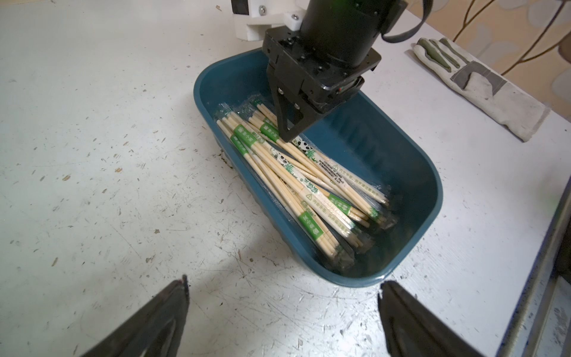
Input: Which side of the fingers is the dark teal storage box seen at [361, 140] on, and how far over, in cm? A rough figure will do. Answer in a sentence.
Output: With respect to the gripper tips, the lateral displacement of the dark teal storage box seen at [361, 140] is 10 centimetres to the right.
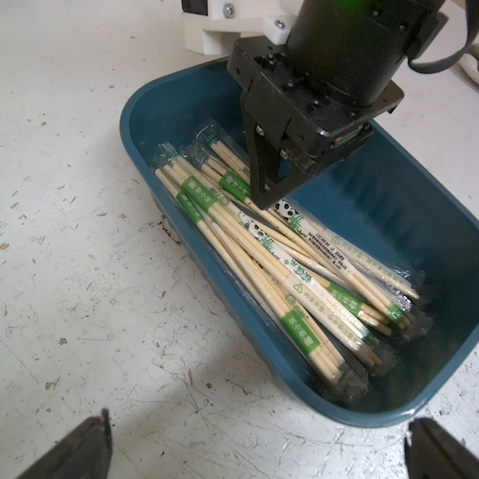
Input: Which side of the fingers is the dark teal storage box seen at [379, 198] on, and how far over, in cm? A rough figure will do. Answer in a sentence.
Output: With respect to the gripper tips, the lateral displacement of the dark teal storage box seen at [379, 198] is 10 centimetres to the right.
